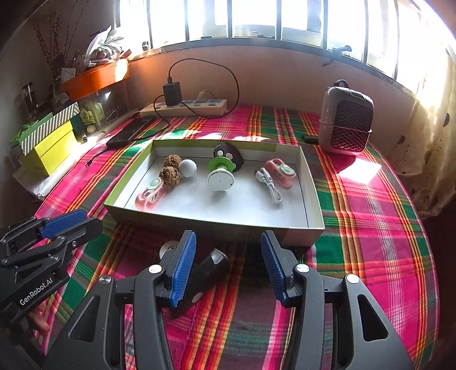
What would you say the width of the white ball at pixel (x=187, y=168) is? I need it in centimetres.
2.7 centimetres
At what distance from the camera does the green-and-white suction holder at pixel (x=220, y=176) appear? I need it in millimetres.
212 millimetres
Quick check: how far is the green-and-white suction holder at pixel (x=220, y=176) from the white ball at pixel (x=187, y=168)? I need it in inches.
2.1 inches
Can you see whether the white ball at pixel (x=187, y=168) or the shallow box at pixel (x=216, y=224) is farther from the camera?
the white ball
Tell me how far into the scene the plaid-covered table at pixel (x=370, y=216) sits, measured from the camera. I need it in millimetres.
190 millimetres
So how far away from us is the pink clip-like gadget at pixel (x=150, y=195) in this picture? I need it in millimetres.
198 millimetres
